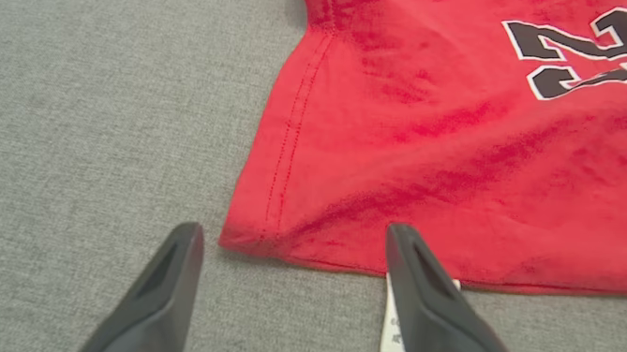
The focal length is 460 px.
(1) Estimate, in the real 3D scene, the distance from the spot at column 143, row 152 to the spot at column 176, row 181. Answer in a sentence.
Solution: I'd say 2.1 centimetres.
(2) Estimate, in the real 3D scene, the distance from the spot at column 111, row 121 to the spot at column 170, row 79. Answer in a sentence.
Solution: I'd say 3.9 centimetres.
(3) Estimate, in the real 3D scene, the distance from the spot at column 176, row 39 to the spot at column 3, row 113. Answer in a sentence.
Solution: I'd say 9.4 centimetres.
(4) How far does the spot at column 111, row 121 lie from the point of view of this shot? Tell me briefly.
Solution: Somewhere near 19.2 centimetres.
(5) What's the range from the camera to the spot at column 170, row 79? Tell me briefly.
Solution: Estimated at 21.7 centimetres.
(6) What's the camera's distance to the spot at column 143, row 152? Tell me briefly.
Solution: Around 18.3 centimetres.
